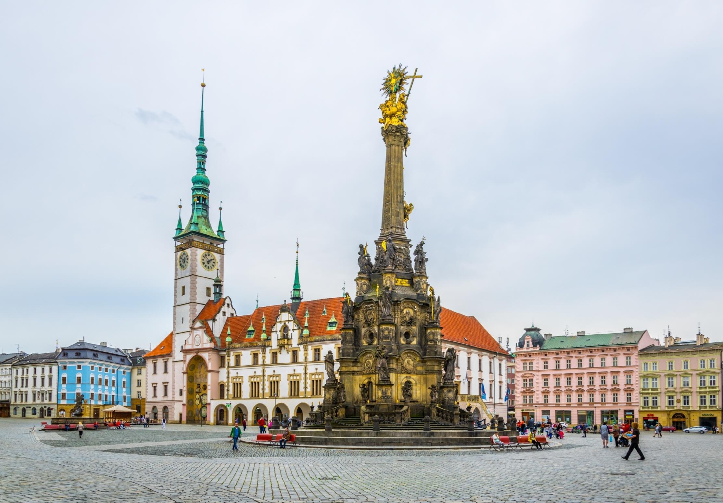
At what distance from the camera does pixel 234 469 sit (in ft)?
67.3

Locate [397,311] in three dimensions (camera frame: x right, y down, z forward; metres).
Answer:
(1.87, 3.10, 36.38)

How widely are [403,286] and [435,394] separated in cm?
594

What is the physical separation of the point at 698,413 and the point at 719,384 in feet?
12.0

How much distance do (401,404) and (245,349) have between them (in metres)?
45.7

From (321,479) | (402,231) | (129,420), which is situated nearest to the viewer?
(321,479)

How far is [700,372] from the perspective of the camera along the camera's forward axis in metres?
72.2

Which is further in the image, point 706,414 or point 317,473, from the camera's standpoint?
point 706,414

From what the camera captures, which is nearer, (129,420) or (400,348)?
(400,348)

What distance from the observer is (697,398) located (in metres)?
71.9

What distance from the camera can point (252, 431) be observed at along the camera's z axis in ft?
175

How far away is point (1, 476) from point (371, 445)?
607 inches

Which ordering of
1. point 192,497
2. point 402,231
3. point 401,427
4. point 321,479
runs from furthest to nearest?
point 402,231
point 401,427
point 321,479
point 192,497

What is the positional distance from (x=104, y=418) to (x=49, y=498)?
191ft

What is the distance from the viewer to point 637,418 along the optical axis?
75.1 m

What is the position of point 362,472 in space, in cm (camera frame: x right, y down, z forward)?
(3, 612, 1953)

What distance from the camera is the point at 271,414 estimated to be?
242ft

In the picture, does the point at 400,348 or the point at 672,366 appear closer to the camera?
the point at 400,348

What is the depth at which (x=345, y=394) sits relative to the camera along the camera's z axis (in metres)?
36.5

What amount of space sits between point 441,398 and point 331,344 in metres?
35.3

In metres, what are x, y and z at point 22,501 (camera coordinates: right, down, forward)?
(-6.54, 4.83, 13.58)

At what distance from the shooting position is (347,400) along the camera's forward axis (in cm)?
3647

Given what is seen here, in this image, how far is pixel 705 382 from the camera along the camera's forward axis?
71875mm
